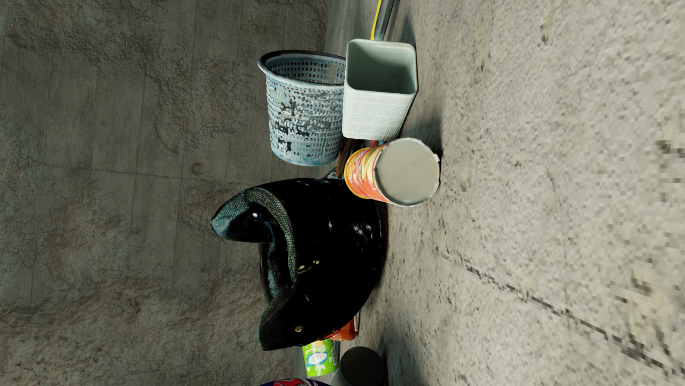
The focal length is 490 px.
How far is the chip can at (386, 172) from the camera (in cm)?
58.4
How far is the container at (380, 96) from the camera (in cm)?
66.4
